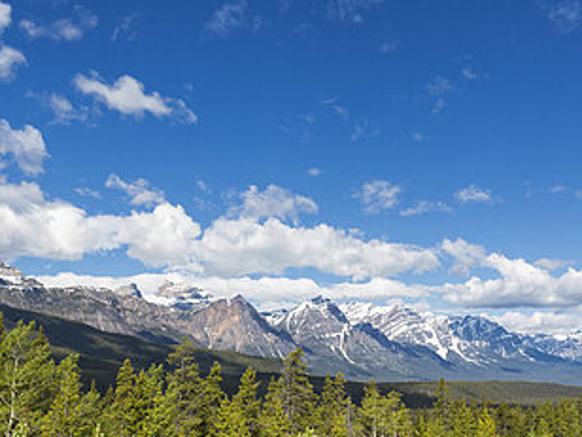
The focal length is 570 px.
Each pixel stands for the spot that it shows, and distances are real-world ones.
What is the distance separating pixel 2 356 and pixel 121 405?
12967mm

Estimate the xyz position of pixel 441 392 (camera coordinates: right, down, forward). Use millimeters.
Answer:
(20514, 23774, 77710)

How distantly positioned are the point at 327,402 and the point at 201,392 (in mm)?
24626

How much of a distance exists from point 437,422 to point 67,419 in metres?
48.8

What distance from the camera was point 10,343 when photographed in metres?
35.8

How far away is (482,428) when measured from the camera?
64.8 m

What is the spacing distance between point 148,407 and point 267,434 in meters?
12.4

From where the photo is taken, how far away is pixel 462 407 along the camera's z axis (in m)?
75.0

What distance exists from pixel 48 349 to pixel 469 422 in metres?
51.0

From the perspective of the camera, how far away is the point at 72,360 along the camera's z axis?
41.3m

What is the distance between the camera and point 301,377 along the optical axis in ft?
190

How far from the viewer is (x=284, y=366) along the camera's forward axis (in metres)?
57.2

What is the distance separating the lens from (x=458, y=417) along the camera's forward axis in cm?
7226

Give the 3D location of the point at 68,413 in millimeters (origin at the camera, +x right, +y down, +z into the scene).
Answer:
(-14947, 13215, 39132)

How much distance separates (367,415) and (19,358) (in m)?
35.8

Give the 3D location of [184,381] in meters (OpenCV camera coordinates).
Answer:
(-8.94, 13.79, 48.66)

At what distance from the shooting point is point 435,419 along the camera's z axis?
244 ft

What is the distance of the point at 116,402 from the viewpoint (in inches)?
1954
